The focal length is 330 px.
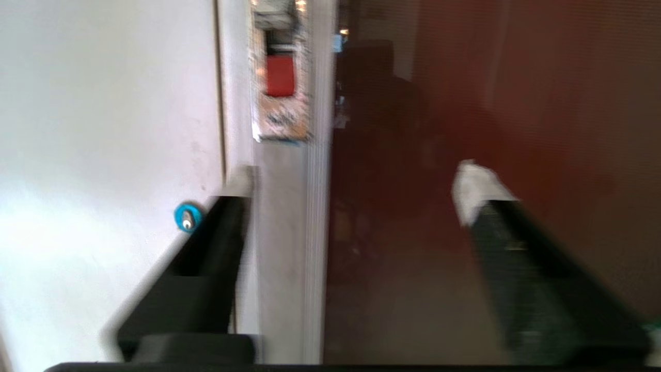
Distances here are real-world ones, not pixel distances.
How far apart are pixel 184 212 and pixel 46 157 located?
0.740 feet

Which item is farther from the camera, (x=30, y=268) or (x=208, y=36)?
(x=30, y=268)

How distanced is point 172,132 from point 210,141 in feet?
0.182

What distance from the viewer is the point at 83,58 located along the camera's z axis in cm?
43.4

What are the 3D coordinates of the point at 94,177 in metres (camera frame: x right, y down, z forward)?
(-0.352, -0.014, 0.489)

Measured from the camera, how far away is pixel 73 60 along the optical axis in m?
0.437

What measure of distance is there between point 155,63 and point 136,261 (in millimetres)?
307

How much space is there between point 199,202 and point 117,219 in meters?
0.142

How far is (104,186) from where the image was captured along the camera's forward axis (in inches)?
19.36

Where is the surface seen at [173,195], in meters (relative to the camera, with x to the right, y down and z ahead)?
(-0.230, 0.012, 0.482)

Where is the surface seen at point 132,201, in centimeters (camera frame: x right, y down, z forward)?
(-29.5, 2.1, 49.3)

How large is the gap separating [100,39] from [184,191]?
0.728 feet

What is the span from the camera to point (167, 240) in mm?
505

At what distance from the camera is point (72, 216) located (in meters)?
0.516

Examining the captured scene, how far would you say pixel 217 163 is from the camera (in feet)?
1.497

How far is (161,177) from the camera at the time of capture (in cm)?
47.4

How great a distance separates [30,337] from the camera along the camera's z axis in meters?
0.612

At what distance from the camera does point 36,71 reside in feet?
1.473

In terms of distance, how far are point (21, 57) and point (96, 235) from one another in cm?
26.8
